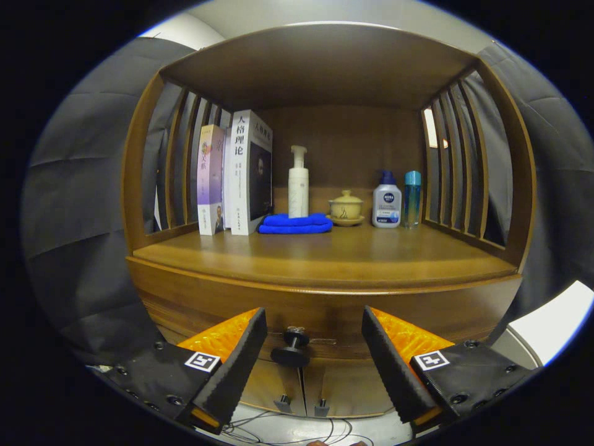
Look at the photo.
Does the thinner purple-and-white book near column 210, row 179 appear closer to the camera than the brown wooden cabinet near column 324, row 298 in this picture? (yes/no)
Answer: No.
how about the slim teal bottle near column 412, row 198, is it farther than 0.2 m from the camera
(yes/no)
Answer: Yes.
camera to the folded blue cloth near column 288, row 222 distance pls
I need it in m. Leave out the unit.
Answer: 0.363
